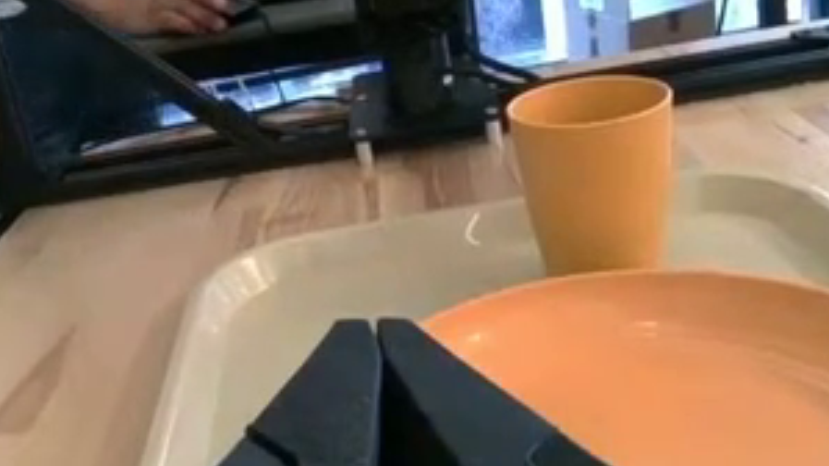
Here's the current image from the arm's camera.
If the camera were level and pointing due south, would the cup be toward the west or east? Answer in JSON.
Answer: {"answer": "west"}
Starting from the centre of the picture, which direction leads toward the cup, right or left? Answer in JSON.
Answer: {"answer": "right"}
